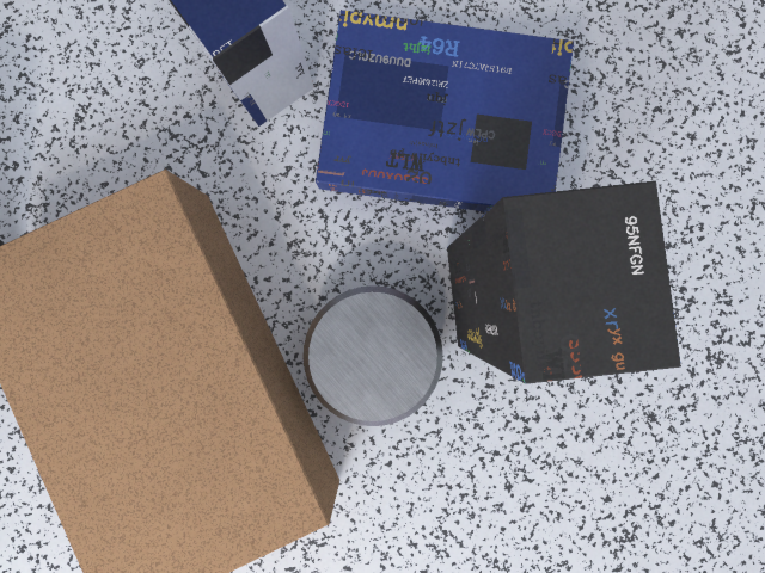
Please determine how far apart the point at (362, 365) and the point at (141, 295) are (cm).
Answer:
12.9
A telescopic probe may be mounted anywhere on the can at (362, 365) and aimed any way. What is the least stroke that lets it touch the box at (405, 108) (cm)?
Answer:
6.1
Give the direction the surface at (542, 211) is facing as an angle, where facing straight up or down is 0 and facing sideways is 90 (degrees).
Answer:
0
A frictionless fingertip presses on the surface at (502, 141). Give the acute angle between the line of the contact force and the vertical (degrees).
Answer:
0
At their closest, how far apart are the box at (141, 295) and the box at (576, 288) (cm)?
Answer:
11.0
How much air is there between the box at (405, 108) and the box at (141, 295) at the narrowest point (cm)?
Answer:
7.1
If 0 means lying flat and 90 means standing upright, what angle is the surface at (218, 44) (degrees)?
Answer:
1
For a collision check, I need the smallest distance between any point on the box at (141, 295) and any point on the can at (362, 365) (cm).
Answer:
1.5
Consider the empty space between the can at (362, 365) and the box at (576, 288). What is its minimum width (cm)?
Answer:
1.4
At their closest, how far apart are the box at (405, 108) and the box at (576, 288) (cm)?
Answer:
1.4
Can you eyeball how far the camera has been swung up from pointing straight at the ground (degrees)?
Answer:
2
